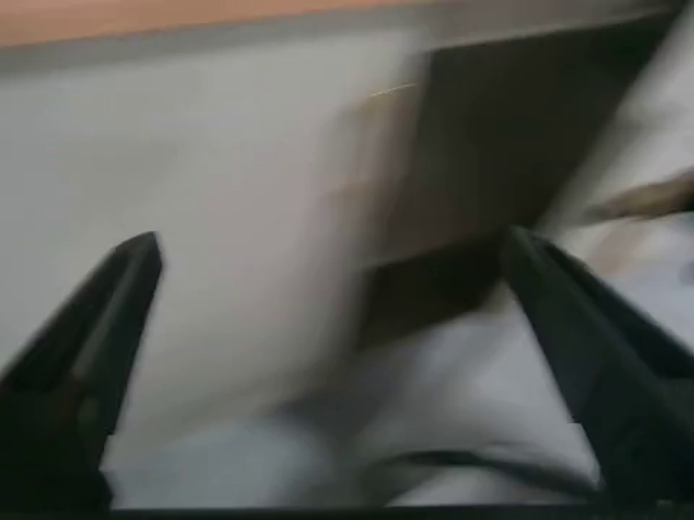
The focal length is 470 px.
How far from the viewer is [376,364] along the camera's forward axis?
3.060 ft

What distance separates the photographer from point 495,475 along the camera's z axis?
0.85 meters

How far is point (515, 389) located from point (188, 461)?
635 mm

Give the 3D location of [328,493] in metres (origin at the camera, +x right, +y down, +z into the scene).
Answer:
(-0.031, 0.393, 0.785)

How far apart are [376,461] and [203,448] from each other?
0.30m

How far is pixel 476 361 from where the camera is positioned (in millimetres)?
982

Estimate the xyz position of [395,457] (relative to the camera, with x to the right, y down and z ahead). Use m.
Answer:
(0.084, 0.350, 0.842)

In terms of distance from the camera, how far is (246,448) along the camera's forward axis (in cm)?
79.9

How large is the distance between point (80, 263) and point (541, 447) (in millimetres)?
849

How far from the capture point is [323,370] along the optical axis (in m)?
0.83

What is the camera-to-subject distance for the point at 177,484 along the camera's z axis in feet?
2.44

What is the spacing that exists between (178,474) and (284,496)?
0.18 meters

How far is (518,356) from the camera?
1006 millimetres

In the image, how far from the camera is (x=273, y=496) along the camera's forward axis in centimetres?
76.4

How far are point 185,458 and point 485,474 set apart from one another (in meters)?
0.52

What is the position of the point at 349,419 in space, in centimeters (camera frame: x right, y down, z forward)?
(0.2, 29.2, 86.3)

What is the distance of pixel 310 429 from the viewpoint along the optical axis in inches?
32.96

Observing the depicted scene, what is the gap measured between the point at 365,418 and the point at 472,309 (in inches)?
11.42
